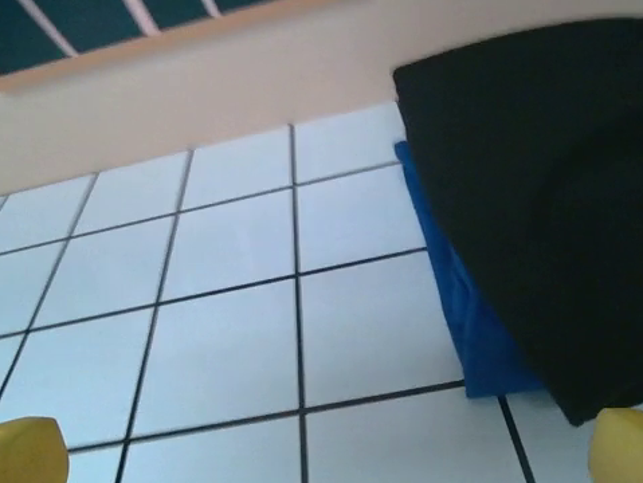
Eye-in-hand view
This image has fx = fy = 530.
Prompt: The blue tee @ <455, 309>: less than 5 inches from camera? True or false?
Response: false

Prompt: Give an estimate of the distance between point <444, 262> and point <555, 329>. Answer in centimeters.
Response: roughly 9.1 centimeters

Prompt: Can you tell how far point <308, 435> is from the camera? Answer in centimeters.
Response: roughly 26.6 centimeters

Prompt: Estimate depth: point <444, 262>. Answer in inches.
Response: roughly 12.1 inches

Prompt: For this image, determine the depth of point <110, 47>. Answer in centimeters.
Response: roughly 43.9 centimeters

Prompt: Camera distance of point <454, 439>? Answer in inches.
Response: roughly 9.8 inches

